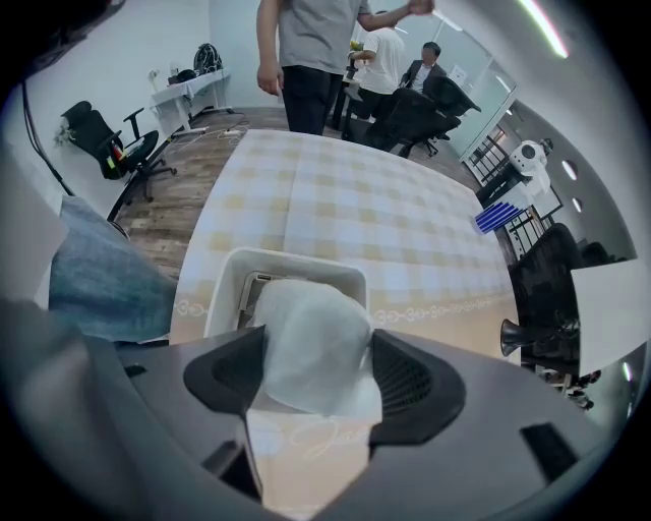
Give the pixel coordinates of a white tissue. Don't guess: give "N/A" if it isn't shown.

x=306, y=331

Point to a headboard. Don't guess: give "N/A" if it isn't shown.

N/A

